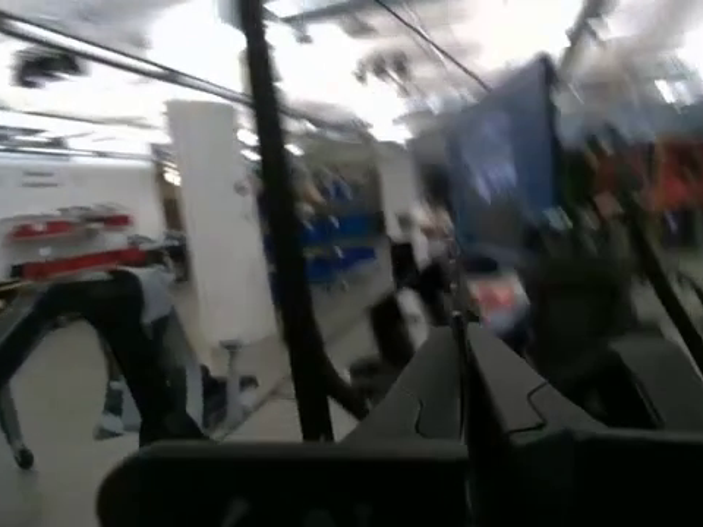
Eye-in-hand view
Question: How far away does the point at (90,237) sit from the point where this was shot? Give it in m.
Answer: 5.732

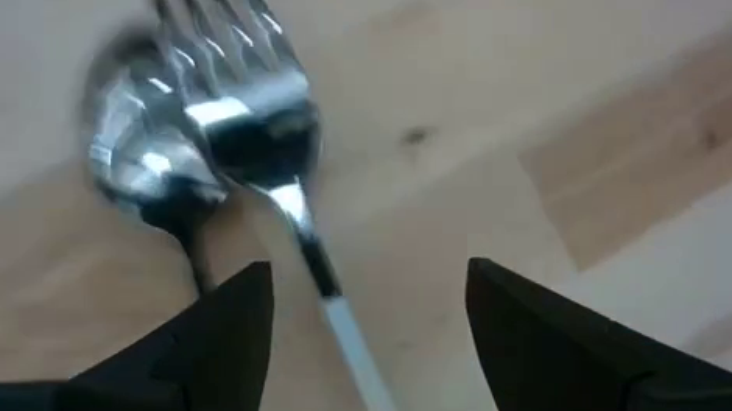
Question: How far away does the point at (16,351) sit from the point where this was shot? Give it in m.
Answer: 0.117

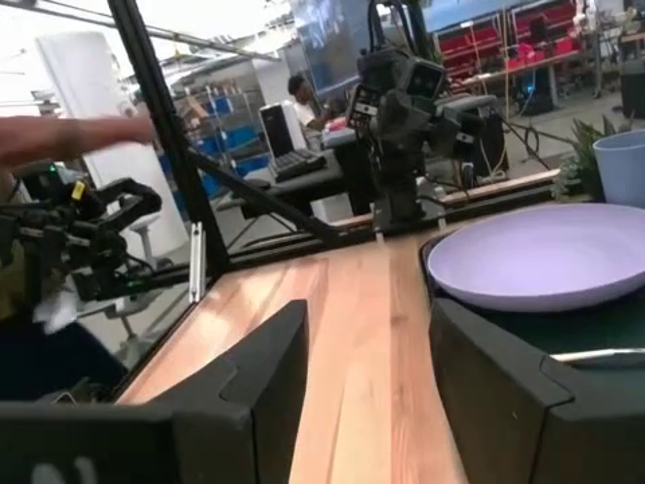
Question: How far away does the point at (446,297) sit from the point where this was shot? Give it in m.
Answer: 0.494

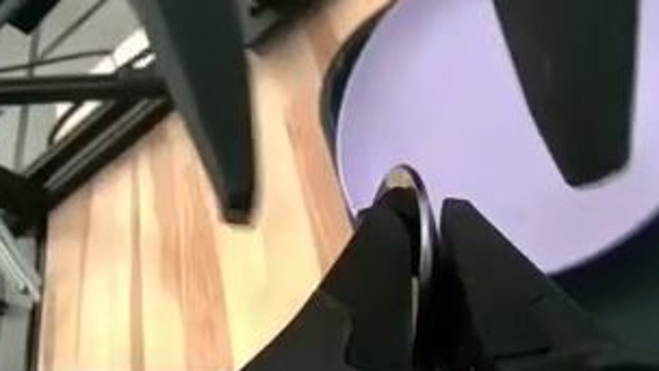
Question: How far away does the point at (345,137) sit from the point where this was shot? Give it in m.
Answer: 0.488

